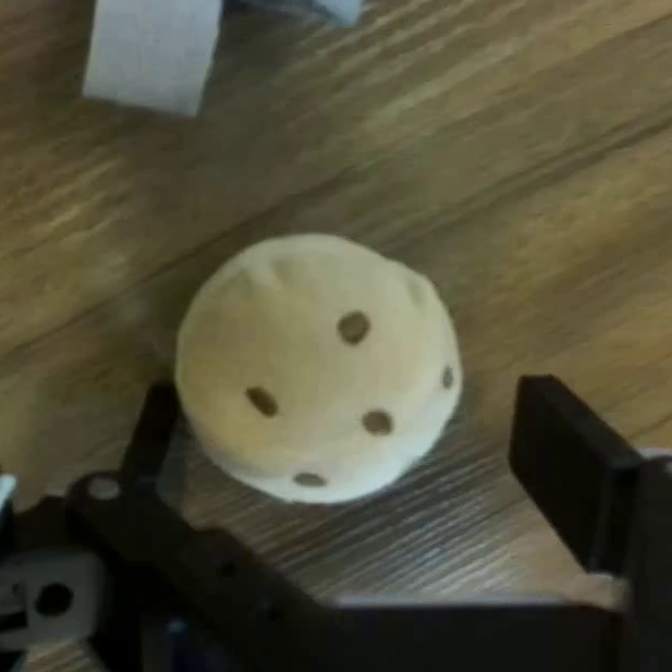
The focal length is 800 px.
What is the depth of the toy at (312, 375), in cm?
13.9
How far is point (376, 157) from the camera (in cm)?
15.4
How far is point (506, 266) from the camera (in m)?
0.17
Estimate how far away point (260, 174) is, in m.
0.15
